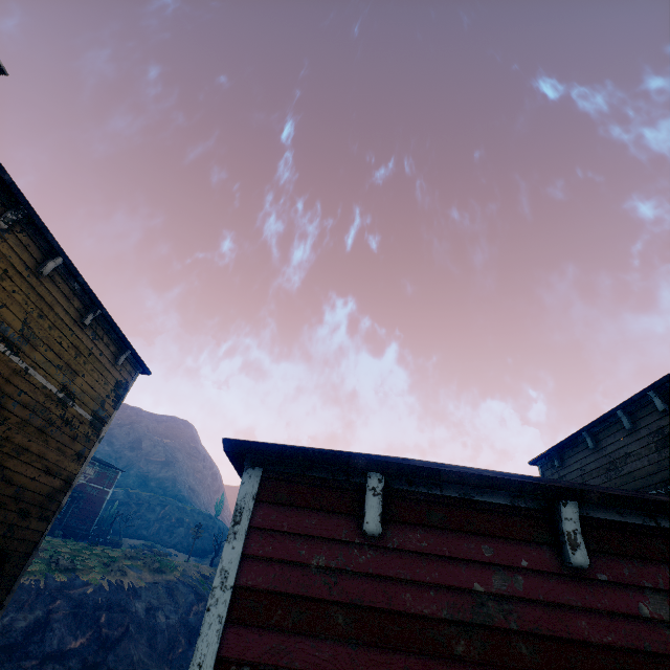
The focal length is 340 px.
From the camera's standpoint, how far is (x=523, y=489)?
307 centimetres

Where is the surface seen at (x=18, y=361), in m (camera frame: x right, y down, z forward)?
(-6.33, 0.53, 6.70)

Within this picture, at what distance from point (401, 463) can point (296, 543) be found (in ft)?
3.80

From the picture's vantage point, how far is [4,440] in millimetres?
6648

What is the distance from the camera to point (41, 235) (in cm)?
680

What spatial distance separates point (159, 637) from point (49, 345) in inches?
921

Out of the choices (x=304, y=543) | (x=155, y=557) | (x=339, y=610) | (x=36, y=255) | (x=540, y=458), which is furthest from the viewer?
(x=155, y=557)

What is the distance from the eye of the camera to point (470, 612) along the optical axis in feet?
8.80

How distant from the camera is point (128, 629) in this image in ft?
65.0

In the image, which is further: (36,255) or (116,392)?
(116,392)

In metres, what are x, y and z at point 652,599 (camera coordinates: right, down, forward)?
(2.66, 2.21, 2.80)

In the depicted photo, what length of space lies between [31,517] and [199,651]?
7.89m

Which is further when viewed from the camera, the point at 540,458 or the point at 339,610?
the point at 540,458

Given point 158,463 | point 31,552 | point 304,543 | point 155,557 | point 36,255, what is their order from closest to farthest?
point 304,543 → point 36,255 → point 31,552 → point 155,557 → point 158,463

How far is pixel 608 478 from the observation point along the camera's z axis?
9359 mm

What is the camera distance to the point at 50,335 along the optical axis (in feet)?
24.2

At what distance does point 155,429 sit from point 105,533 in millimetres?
46118

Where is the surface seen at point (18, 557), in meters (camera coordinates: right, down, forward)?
(-6.88, 4.84, 7.28)

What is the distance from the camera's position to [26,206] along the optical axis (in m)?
6.24

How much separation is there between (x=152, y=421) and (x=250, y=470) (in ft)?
292

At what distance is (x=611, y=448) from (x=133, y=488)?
2689 inches

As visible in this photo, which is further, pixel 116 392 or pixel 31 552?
pixel 116 392

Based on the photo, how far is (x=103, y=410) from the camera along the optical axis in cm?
932
